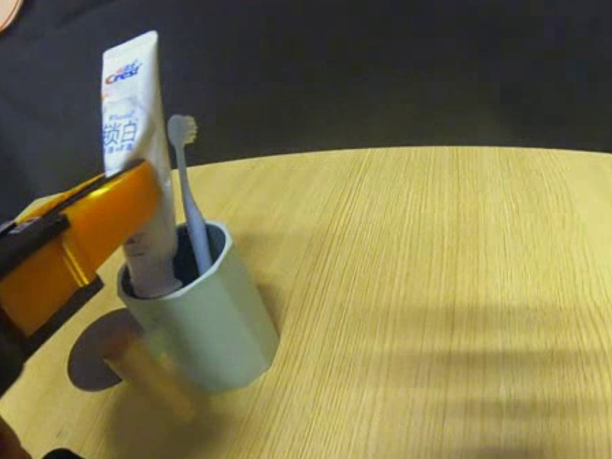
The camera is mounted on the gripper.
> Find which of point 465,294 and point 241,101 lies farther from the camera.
point 241,101
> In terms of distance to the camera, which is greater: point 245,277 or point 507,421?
point 245,277
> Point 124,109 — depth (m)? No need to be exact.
0.21 meters
